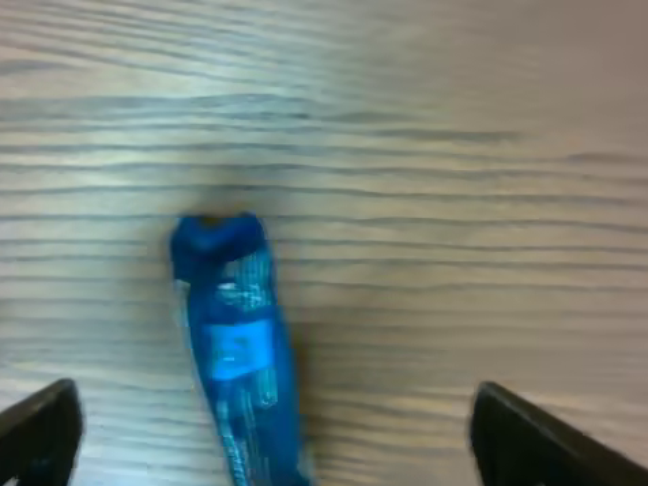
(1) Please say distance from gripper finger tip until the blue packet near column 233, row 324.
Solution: 2.3 inches.
